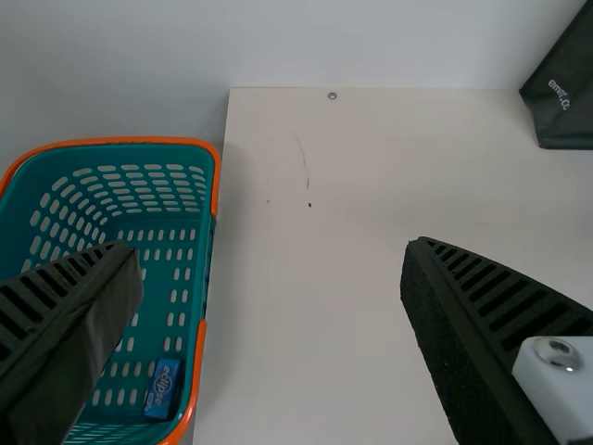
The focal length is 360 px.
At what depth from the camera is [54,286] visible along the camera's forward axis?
8.8cm

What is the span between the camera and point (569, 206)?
0.50m

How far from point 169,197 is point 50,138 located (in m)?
0.32

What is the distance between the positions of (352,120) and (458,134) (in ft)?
0.54

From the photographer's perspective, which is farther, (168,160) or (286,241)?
(168,160)

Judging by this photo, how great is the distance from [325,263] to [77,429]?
0.37 metres

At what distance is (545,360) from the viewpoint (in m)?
0.06

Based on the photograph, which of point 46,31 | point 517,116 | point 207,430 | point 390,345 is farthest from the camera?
point 517,116

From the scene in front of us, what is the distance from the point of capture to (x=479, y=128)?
564mm

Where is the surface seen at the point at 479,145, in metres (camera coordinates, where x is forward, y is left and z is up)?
(0.549, -0.279, 0.110)

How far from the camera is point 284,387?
39.6 centimetres

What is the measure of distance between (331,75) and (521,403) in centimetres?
58.5

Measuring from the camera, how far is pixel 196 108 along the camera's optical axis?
644 millimetres

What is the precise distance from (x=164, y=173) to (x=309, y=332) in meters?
0.32

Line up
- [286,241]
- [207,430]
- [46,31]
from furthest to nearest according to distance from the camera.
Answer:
[46,31]
[286,241]
[207,430]

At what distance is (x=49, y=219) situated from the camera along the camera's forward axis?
49.8 cm

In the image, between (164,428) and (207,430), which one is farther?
(164,428)

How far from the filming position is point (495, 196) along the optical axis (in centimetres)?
50.7

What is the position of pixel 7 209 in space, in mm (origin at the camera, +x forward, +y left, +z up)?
(432, 349, 10)

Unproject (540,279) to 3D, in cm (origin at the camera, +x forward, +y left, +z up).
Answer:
(45.3, -30.9, -7.9)

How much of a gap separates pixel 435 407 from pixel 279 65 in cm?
51.1

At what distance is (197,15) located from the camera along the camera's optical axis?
1.622ft
